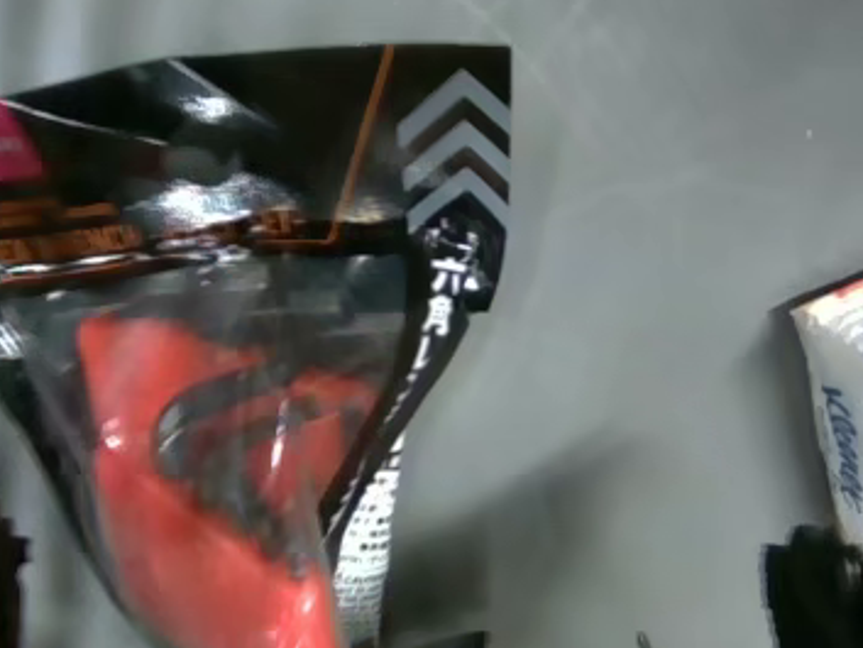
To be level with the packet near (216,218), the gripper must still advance 3.1 cm.
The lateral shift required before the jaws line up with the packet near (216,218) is 2.4 cm to the left.
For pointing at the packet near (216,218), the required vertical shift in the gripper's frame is up.
